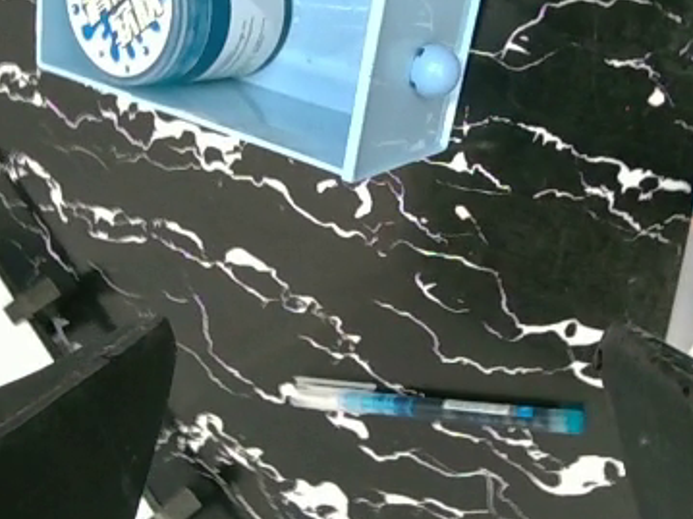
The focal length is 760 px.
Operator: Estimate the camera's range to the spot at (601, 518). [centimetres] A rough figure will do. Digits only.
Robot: 31
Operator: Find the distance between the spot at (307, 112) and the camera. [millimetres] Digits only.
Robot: 324
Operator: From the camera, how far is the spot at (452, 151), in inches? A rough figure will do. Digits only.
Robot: 12
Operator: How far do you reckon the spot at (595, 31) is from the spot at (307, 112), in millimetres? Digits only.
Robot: 123
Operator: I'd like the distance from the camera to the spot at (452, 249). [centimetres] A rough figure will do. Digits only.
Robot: 32
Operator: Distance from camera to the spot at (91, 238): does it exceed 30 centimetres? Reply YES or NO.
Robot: YES.
